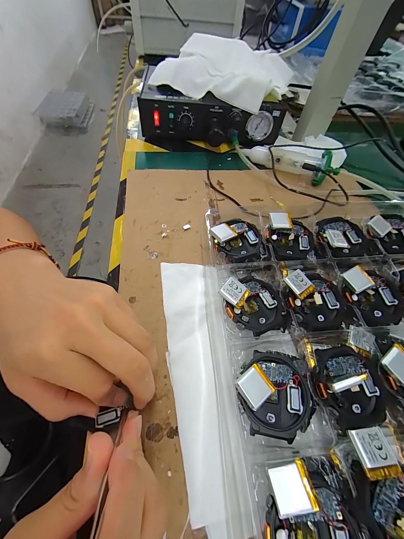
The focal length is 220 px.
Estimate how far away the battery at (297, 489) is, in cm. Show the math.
Edges: (286, 464), (300, 516)
Physical size ≈ 3.1 cm
Apparent size = sqrt((300 - 286)^2 + (516 - 464)^2) = 54 px
Distance from the camera = focal length * physical size / apparent size = 220 * 3.1 / 54 = 12.6 cm
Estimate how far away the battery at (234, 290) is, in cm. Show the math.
Edges: (223, 284), (245, 300)
Physical size ≈ 2.3 cm
Apparent size = sqrt((245 - 223)^2 + (300 - 284)^2) = 27 px
Distance from the camera = focal length * physical size / apparent size = 220 * 2.3 / 27 = 18.7 cm
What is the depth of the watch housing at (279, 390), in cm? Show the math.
Edges: (275, 352), (275, 439)
Physical size ≈ 6.2 cm
Apparent size = 439 - 352 = 87 px
Distance from the camera = focal length * physical size / apparent size = 220 * 6.2 / 87 = 15.7 cm
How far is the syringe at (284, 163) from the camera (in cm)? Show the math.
Edges: (240, 150), (340, 166)
Physical size ≈ 15.8 cm
Apparent size = sqrt((340 - 240)^2 + (166 - 150)^2) = 101 px
Distance from the camera = focal length * physical size / apparent size = 220 * 15.8 / 101 = 34.4 cm
